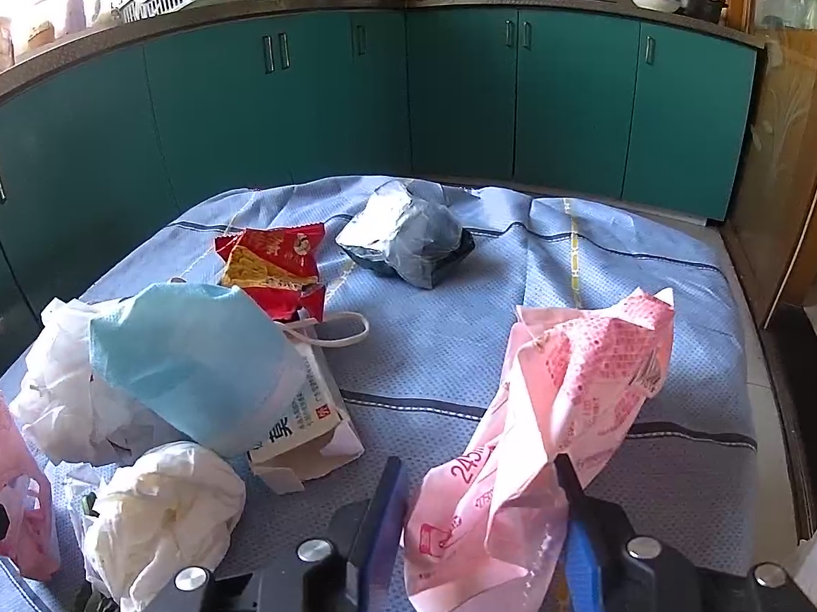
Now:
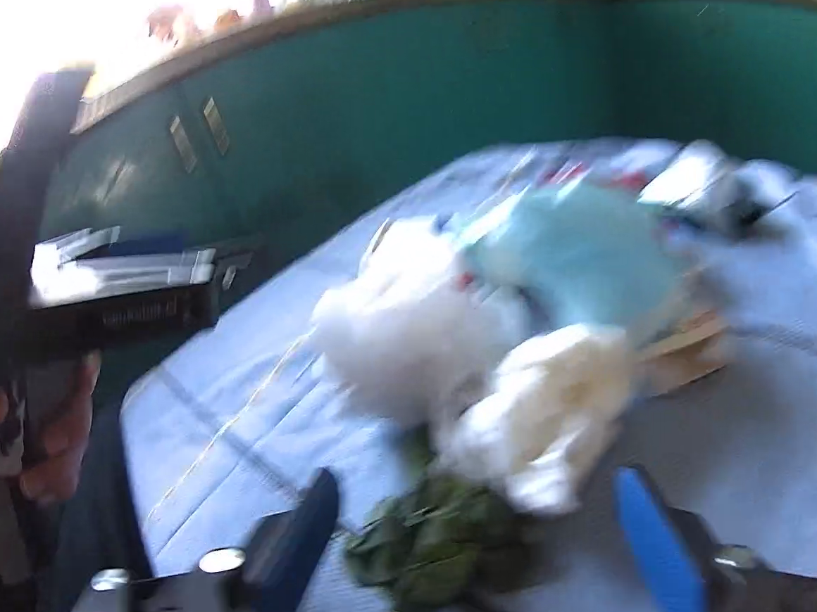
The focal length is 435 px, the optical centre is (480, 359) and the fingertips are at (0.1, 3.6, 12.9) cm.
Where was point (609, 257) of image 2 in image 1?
[190, 369]
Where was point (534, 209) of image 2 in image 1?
[99, 331]
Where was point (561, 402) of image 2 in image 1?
[157, 525]
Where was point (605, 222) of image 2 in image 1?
[173, 334]
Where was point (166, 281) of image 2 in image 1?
out of view
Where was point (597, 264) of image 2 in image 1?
[182, 377]
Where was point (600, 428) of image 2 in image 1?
[179, 554]
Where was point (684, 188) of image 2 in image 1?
[377, 232]
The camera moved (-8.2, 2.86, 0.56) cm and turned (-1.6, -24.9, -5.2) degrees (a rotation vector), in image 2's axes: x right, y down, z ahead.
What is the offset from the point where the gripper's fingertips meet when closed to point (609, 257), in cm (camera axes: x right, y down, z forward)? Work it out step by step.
Match in image 1: (190, 369)
Lens distortion: too large to triangulate
Depth ≈ 13.6 cm
Right of the camera ≈ 4.2 cm
Down from the camera ≈ -3.4 cm
Offset = (right, down, depth) − fingertips = (4.2, -3.4, 13.6) − (0.1, 3.6, 12.9) = (4.1, -7.0, 0.7) cm
Is that point where the fingertips would close? no
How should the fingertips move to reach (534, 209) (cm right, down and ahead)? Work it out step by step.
Match in image 1: (99, 331)
Lens distortion: too large to triangulate
Depth ≈ 13.2 cm
Right of the camera ≈ 1.7 cm
Down from the camera ≈ -4.8 cm
Offset = (right, down, depth) − fingertips = (1.7, -4.8, 13.2) − (0.1, 3.6, 12.9) = (1.6, -8.4, 0.3) cm
Is that point where the fingertips would close? no
